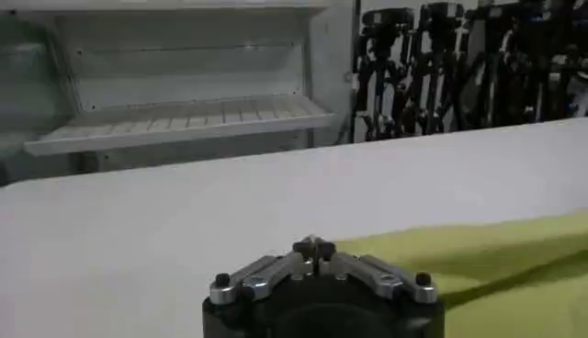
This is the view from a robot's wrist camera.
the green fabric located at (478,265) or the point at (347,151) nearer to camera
the green fabric located at (478,265)
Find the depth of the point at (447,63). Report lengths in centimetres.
129.1 cm
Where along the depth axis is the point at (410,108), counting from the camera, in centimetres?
121.8 cm
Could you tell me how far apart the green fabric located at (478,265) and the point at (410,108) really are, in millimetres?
1057 mm
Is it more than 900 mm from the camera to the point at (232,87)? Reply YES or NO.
YES
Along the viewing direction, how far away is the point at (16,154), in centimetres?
80.2 cm
